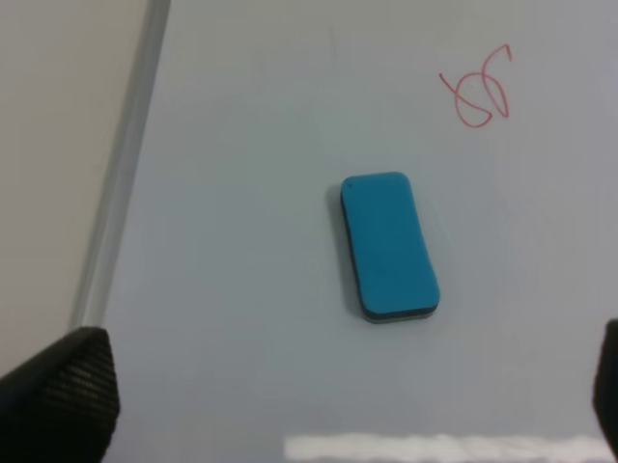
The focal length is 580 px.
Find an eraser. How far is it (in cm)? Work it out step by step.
Position in the image: (388, 246)
Endpoints: (375, 173), (404, 319)
Size in the image = √((404 - 375)² + (319 - 173)²) = 149 px
Physical size ≈ 10.5 cm
Depth = focal length · physical size / size in the image = 580 · 10.5 / 149 = 40.9 cm
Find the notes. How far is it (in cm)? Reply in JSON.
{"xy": [478, 89], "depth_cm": 46.0}
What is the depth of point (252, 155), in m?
0.442
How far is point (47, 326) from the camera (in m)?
0.372
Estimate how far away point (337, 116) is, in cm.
45.4
